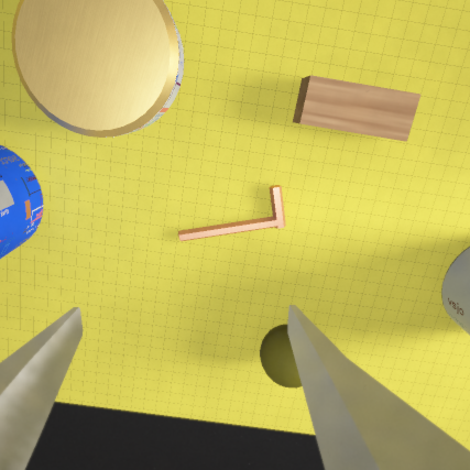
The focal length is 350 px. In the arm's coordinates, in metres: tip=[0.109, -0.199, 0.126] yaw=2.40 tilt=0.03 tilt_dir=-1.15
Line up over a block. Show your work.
Block: at (356, 108)
Going straight down, the gripper lands at: (198, 236)
Error right in the image ≈ 0.088 m
Error up in the image ≈ 0.081 m
Image right, in the arm's axes = (cos(yaw), sin(yaw)) = (cos(2.40), sin(2.40)) = (-0.737, 0.675)
Image up, in the arm's axes = (-sin(yaw), cos(yaw)) = (-0.675, -0.737)
Move = error right × image right + error up × image up = 0.088 × (-0.737, 0.675) + 0.081 × (-0.675, -0.737) = (-0.120, 0.000) m
Target = tip + move = (0.109, -0.199) + (-0.120, 0.000) = (-0.011, -0.199) m
Length of the move = √((-0.120)² + 0.000²) = 0.120 m
Already lined up (within 0.02 m)? 0.120 ≥ 0.02, so no
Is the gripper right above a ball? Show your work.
Ball: at (280, 358)
Going straight down, the gripper lands at: (198, 236)
Error right in the image ≈ 0.052 m
Error up in the image ≈ -0.070 m
Image right, in the arm's axes = (cos(yaw), sin(yaw)) = (cos(2.40), sin(2.40)) = (-0.737, 0.675)
Image up, in the arm's axes = (-sin(yaw), cos(yaw)) = (-0.675, -0.737)
Move = error right × image right + error up × image up = 0.052 × (-0.737, 0.675) + (-0.070) × (-0.675, -0.737) = (0.009, 0.087) m
Target = tip + move = (0.109, -0.199) + (0.009, 0.087) = (0.118, -0.112) m
Length of the move = √(0.009² + 0.087²) = 0.087 m
Lined up (within 0.02 m)? 0.087 ≥ 0.02, so no
